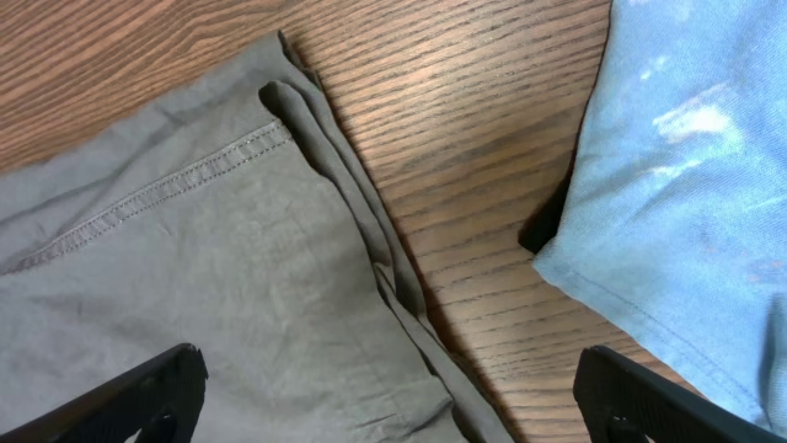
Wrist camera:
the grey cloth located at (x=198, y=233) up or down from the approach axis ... Down
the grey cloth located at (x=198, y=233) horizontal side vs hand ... Left
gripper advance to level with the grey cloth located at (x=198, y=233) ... 5 inches
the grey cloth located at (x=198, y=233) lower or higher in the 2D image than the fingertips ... Higher
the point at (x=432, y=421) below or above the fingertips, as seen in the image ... Below
